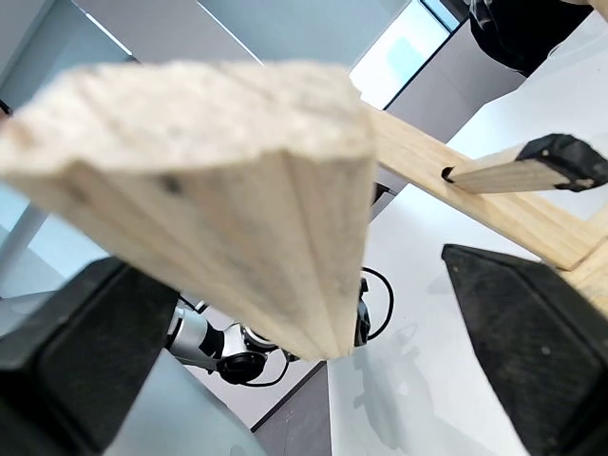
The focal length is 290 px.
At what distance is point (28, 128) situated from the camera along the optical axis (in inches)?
2.41

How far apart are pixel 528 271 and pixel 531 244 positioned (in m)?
0.21

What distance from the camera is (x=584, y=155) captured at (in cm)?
11.1

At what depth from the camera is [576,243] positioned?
8.83 inches

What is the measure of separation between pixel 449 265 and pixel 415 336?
298mm

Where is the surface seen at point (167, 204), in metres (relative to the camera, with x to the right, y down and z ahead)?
(-0.031, -0.008, 0.063)

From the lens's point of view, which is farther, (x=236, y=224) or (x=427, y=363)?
(x=427, y=363)

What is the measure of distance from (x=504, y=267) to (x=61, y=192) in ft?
0.33

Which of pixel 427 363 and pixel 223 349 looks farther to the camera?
pixel 223 349

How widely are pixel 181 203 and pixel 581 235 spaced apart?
0.29m

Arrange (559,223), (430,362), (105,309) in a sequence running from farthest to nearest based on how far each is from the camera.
1. (430,362)
2. (559,223)
3. (105,309)

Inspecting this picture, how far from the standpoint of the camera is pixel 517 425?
0.201 ft

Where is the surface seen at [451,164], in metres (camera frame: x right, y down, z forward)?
(0.111, -0.059, 0.222)

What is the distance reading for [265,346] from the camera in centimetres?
43.9

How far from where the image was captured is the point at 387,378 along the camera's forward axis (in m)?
0.34

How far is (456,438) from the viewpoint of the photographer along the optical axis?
0.23m

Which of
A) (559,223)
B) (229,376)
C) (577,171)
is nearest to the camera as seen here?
(577,171)

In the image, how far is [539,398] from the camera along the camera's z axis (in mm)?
54

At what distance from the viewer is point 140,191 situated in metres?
0.06

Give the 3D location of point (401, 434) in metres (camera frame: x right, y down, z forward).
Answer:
(0.088, 0.181, 0.272)

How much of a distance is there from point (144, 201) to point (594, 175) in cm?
15.8

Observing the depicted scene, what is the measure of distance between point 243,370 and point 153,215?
428 millimetres

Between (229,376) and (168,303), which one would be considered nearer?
(168,303)
